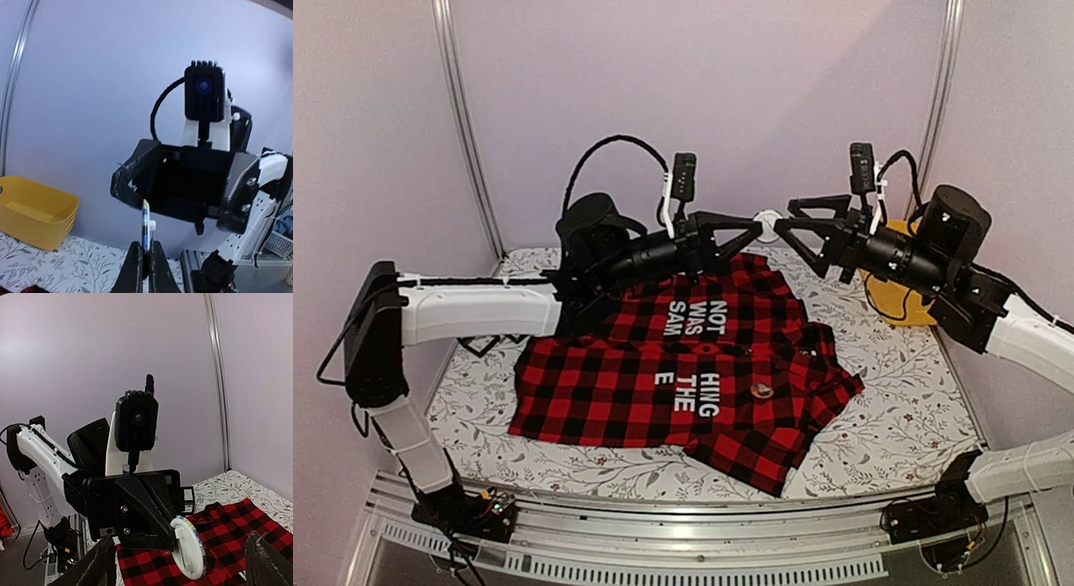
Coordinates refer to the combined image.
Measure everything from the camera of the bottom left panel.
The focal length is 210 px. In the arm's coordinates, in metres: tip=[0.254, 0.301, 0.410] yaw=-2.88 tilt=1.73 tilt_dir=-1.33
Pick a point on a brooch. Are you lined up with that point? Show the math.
Brooch: at (190, 548)
Spot straight below the gripper: (185, 566)
Error right in the picture ≈ 0.005 m
Error up in the picture ≈ 0.006 m
Picture right, in the arm's axes = (cos(yaw), sin(yaw)) = (cos(-2.88), sin(-2.88)) = (-0.966, -0.259)
Picture up, in the arm's axes = (-sin(yaw), cos(yaw)) = (0.259, -0.966)
Move = error right * picture right + error up * picture up = 0.005 * (-0.966, -0.259) + 0.006 * (0.259, -0.966) = (-0.003, -0.007) m
Goal = tip + move = (0.254, 0.301) + (-0.003, -0.007) = (0.251, 0.294) m
Distance to move = sqrt((-0.003)^2 + (-0.007)^2) = 0.008 m
Lined up (within 0.02 m)? 0.008 < 0.02, so yes
